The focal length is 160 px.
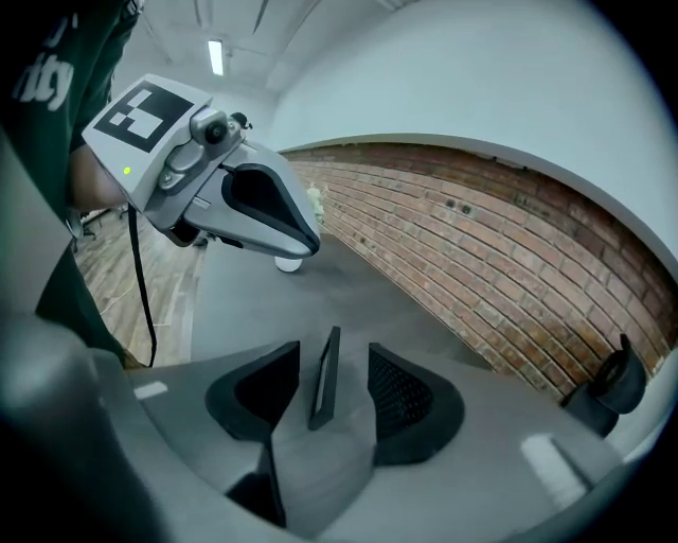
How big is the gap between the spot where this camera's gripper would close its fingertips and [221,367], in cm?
28.8

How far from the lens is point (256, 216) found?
4.14 inches

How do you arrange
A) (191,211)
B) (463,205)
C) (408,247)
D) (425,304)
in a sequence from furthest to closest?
(408,247)
(425,304)
(463,205)
(191,211)

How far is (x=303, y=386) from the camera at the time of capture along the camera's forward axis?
0.268m

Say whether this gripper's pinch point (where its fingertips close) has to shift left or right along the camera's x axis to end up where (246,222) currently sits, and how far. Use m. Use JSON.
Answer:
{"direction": "left", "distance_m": 0.057}

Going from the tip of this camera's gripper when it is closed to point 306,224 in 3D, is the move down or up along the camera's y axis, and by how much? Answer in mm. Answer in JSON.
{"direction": "up", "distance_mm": 87}

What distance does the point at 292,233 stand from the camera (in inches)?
4.63

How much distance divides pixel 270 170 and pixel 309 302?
16.69 inches

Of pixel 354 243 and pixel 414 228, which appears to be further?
pixel 354 243

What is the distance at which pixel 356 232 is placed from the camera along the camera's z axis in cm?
104.6

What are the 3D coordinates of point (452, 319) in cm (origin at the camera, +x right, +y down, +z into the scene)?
(47.9, 21.6, 56.5)

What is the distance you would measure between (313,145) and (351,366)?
5.994ft

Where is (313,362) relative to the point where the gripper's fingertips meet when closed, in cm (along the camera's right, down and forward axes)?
(-4.6, 15.6, 21.6)

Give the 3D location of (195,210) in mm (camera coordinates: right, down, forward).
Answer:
(-99, -40, 87)

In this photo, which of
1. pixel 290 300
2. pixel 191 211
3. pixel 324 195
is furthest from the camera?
pixel 324 195

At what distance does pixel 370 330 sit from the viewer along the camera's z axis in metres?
0.462

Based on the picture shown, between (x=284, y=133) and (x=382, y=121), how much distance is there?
2.282 metres

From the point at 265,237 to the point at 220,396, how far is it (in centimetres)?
9.6

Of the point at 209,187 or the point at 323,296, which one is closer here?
the point at 209,187

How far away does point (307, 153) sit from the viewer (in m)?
1.667

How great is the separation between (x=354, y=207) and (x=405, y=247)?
48.9 centimetres

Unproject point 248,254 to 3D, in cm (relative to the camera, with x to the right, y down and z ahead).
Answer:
(-36.9, -5.7, 61.7)

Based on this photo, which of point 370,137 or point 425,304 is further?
point 370,137

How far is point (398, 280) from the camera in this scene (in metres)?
0.790

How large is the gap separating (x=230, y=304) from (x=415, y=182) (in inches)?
35.33

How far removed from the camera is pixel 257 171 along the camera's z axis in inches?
4.33

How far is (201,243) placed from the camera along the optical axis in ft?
5.975
